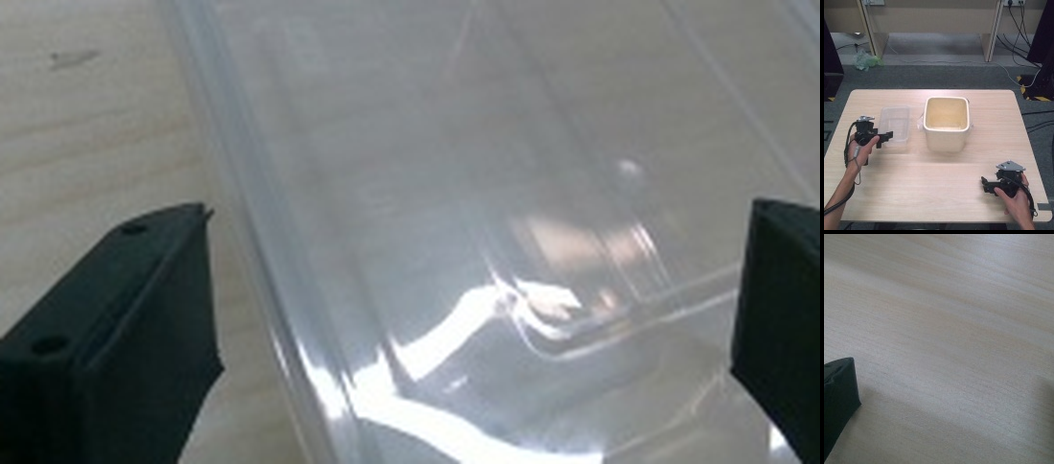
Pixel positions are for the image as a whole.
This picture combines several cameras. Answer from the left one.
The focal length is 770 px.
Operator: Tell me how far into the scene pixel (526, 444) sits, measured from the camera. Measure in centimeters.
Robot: 16.1
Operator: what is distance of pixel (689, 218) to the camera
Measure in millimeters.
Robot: 199
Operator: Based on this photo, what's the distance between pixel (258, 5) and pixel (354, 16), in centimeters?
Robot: 2.5
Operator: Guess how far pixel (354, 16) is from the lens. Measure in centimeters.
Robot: 20.1
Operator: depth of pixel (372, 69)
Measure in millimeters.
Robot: 195
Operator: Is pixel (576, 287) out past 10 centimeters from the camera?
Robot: Yes
